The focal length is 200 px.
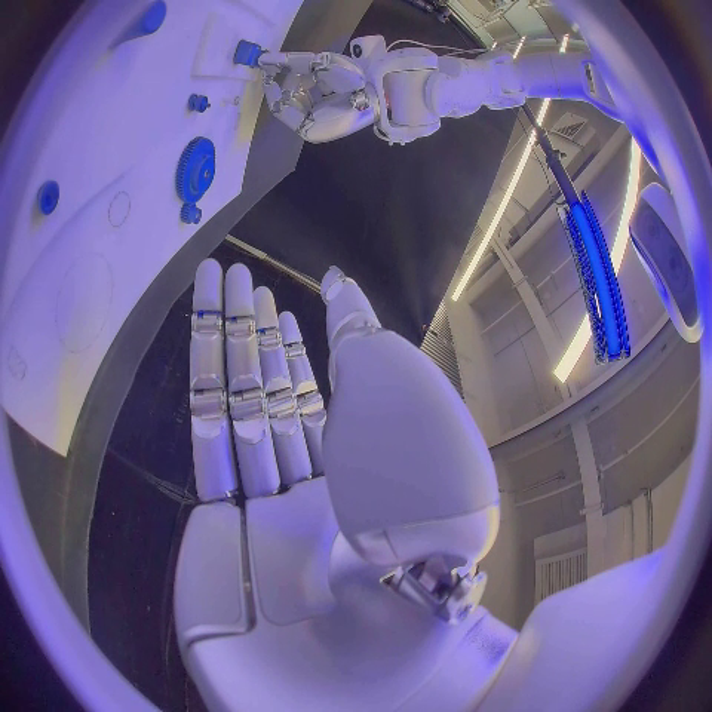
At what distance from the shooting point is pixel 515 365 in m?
1.974

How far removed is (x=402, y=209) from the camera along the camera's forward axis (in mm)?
879

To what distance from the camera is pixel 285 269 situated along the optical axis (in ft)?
3.338

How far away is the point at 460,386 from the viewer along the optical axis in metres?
1.637

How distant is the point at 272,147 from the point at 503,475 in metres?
2.569

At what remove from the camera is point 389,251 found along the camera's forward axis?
38.74 inches

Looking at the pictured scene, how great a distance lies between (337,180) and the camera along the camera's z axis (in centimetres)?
78.9

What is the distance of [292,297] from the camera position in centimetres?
101.9

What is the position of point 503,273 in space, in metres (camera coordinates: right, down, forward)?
(2.236, -0.942, 2.281)

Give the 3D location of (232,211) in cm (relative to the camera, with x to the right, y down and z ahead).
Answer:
(-21.5, -21.2, 29.5)

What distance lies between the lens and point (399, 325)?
1.203 meters

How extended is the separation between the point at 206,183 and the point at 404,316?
1.134 metres

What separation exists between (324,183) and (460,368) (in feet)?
5.618

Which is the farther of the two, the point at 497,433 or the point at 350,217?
the point at 497,433

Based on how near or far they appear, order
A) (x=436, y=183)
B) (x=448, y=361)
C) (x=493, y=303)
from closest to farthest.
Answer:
(x=436, y=183) < (x=448, y=361) < (x=493, y=303)

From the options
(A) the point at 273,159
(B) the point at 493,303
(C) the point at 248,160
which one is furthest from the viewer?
(B) the point at 493,303

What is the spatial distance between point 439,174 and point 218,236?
102.4cm

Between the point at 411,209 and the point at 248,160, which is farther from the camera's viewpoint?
the point at 411,209

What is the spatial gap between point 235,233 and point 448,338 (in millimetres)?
1919

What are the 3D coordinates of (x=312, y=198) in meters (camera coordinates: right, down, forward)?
(-0.173, -0.597, 0.829)

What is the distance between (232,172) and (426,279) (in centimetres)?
106.1

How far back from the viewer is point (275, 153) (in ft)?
1.177

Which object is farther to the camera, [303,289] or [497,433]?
[497,433]
